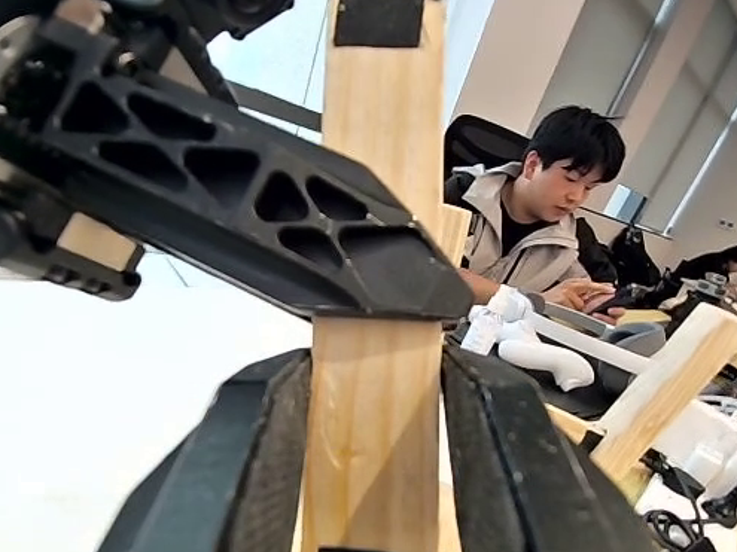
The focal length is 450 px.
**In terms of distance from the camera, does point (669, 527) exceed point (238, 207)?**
Yes.

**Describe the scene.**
Black gripper jaws hold a pale wooden bar in the foreground, with another black gripper reaching across it. Behind, a person in a light jacket sits looking down at something in their hands, beside a cluttered work area. The view is tilted.

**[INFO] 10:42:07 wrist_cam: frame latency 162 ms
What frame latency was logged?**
The logged frame latency was 162 ms.

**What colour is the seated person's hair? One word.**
Black

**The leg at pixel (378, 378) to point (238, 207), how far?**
4.3 cm.

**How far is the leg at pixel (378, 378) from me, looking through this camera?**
9.2 cm.

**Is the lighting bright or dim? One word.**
Bright

